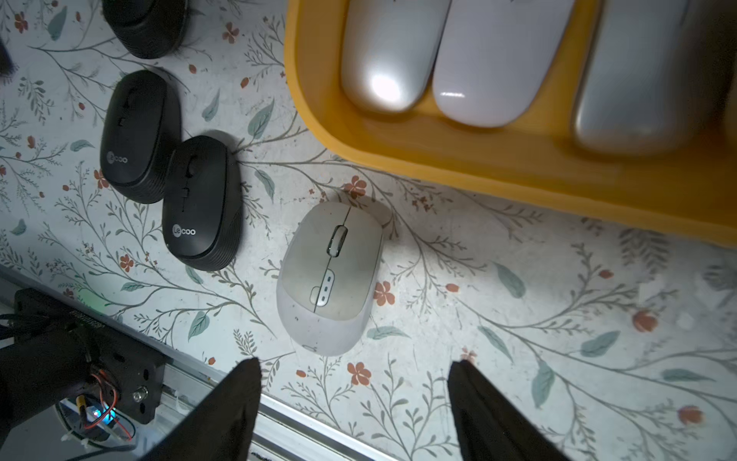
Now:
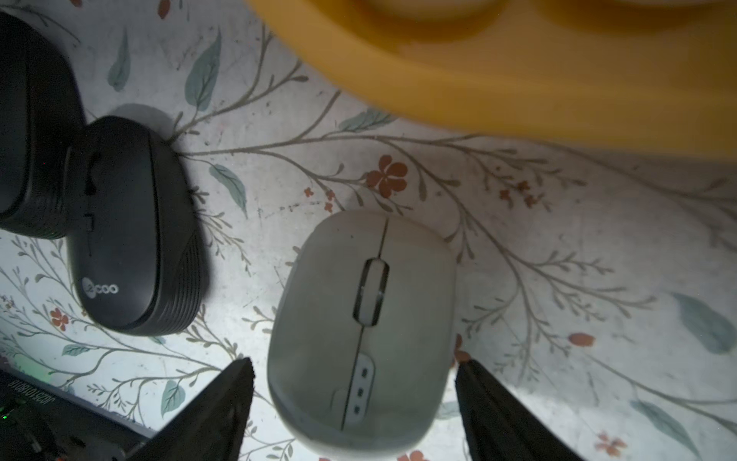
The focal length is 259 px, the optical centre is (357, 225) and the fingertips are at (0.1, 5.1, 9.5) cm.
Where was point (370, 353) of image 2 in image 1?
[333, 270]
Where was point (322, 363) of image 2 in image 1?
[308, 274]
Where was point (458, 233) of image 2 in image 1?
[390, 222]
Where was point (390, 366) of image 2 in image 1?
[342, 276]
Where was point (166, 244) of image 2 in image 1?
[227, 211]
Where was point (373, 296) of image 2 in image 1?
[337, 243]
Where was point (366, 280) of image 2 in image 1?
[335, 235]
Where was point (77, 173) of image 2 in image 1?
[179, 165]
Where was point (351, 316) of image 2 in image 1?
[325, 252]
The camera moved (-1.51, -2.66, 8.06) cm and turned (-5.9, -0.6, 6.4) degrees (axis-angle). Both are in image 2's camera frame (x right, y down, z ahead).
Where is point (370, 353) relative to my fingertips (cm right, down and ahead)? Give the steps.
Same point in image 1: (333, 270)
Lens distortion: small
With the camera's turn undone = (333, 270) rotated by (5.9, 0.6, -6.4) degrees = (340, 245)
Shift in y = 245 − 353 = -108 px
Pixels from centre = 245 − 225 = 20 px
Depth = (focal length × move down − pixels from centre × move ahead) / shift = (259 × (-2.66) − 20 × 8.06) / (-108) = (-688.94 − 161.2) / (-108) = -850.14 / (-108) = 7.9 cm
Right of the camera ≈ 0.4 cm
Down from the camera ≈ 3.6 cm
From the fingertips = (right, down, depth) − fingertips = (0.4, 3.6, 7.9) − (0.1, 5.1, 9.5) = (0.3, -1.5, -1.6) cm
Is that point where the fingertips would close? no
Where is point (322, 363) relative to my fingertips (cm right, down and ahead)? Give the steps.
Same point in image 1: (308, 274)
Lens distortion: small
With the camera's turn undone = (308, 274) rotated by (5.9, 0.6, -6.4) degrees = (316, 252)
Shift in y = 252 − 363 = -111 px
Pixels from centre = 252 − 225 = 27 px
Depth = (focal length × move down − pixels from centre × move ahead) / shift = (259 × (-2.66) − 27 × 8.06) / (-111) = (-688.94 − 217.62) / (-111) = -906.56 / (-111) = 8.2 cm
Right of the camera ≈ -1.1 cm
Down from the camera ≈ 4.0 cm
From the fingertips = (right, down, depth) − fingertips = (-1.1, 4.0, 8.2) − (0.1, 5.1, 9.5) = (-1.2, -1.1, -1.3) cm
Is that point where the fingertips would close? maybe
